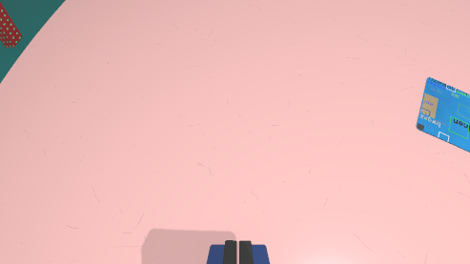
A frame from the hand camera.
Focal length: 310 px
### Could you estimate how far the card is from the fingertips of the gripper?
About 18.4 centimeters.

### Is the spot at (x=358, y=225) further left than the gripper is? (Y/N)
N.

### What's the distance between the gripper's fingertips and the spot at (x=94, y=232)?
About 9.7 centimeters.

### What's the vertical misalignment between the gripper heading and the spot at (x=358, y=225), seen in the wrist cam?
Up: 0.8 centimeters.

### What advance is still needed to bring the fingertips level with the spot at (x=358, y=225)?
About 2.2 centimeters.

